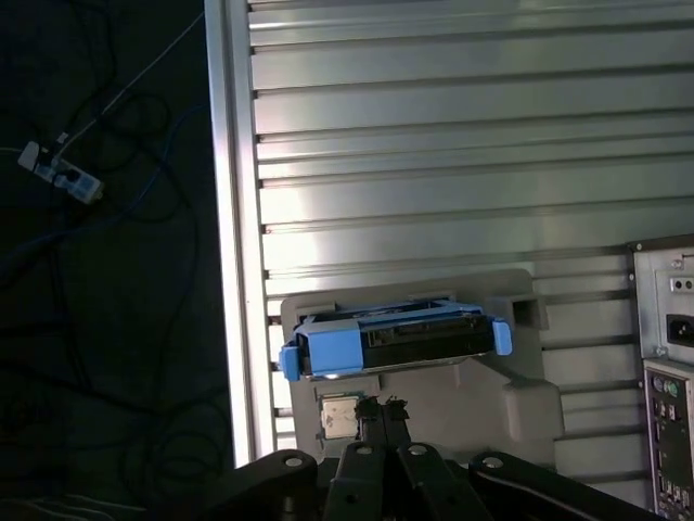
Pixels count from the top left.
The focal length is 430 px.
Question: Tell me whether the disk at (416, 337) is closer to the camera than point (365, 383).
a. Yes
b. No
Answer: a

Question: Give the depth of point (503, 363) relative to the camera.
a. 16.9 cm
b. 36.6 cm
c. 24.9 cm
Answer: b

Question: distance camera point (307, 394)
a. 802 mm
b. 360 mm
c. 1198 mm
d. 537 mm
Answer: b

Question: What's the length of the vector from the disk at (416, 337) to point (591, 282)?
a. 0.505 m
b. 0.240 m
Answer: b

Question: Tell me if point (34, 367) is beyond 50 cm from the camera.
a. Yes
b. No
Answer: a

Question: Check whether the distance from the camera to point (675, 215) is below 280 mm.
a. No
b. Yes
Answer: a

